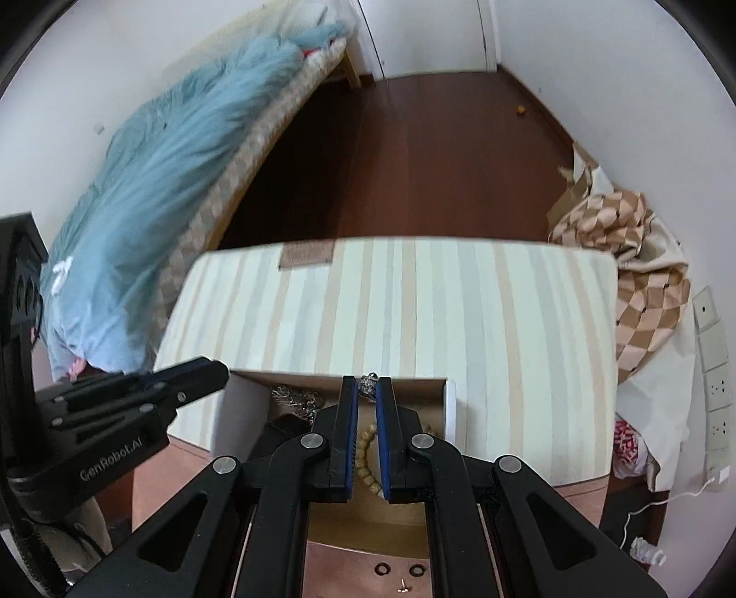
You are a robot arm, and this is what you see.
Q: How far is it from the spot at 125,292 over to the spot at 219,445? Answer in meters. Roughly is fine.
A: 0.33 meters
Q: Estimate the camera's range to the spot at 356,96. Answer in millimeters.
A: 1524 millimeters
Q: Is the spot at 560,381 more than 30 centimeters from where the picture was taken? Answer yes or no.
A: no
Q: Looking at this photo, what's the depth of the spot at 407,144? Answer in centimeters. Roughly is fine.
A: 111 centimeters
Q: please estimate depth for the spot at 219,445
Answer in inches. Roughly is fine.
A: 7 inches
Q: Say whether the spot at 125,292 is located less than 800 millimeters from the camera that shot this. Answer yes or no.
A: yes
